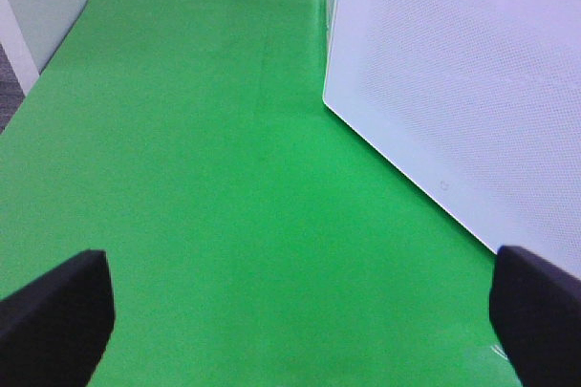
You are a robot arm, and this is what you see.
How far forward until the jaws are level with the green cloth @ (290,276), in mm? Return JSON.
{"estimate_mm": 242}
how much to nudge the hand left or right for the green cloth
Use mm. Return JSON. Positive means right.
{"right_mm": -9}
